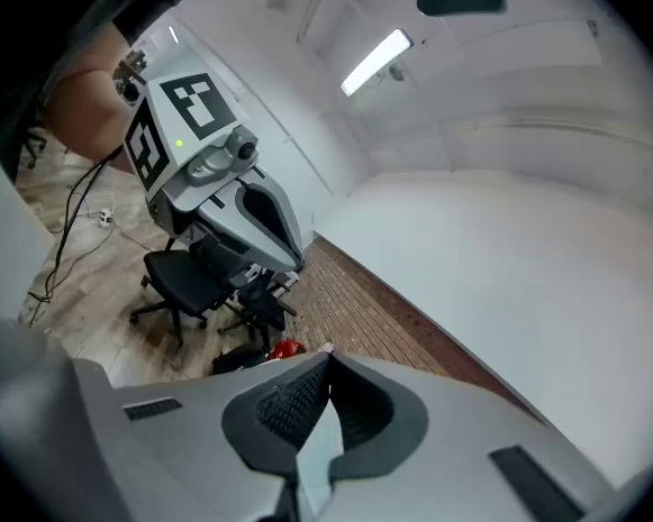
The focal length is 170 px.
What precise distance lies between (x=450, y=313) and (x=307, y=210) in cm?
305.6

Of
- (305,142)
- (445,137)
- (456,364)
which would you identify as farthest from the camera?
(305,142)

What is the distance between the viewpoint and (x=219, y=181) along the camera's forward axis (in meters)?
0.11

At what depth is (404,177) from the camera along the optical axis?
261.5cm

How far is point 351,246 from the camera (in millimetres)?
2065

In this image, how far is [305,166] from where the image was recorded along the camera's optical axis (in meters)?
3.09

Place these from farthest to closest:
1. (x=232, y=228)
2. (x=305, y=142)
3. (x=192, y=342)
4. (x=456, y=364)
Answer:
(x=305, y=142) → (x=192, y=342) → (x=456, y=364) → (x=232, y=228)

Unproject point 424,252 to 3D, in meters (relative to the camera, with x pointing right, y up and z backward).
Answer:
(0.815, 0.076, -1.298)

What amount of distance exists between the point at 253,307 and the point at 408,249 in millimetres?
1585

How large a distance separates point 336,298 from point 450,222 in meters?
1.36

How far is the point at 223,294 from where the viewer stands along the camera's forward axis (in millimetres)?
1190

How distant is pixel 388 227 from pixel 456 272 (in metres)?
1.02

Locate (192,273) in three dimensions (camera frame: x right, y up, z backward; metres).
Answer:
(-1.019, -0.092, -1.103)

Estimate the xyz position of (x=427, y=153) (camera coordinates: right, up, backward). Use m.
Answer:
(1.532, 1.652, -2.103)

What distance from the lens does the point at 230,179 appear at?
0.12 meters

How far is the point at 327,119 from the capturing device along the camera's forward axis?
2.87 meters

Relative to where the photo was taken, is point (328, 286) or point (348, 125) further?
point (348, 125)

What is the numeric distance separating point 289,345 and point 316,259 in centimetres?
155.5

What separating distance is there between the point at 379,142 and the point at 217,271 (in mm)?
3448

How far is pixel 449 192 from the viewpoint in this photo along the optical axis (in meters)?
1.62

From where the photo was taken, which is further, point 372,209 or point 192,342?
point 372,209

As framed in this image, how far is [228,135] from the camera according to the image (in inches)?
3.81

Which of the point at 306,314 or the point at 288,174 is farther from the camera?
the point at 288,174
